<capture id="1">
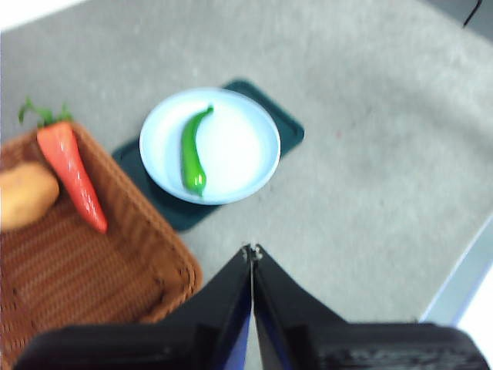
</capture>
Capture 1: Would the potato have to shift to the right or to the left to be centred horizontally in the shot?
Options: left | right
right

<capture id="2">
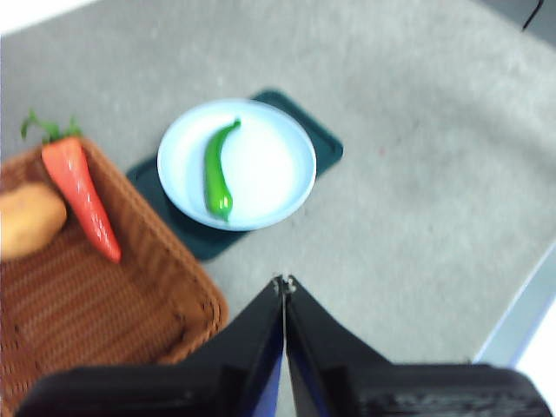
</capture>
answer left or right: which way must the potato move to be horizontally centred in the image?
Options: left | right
right

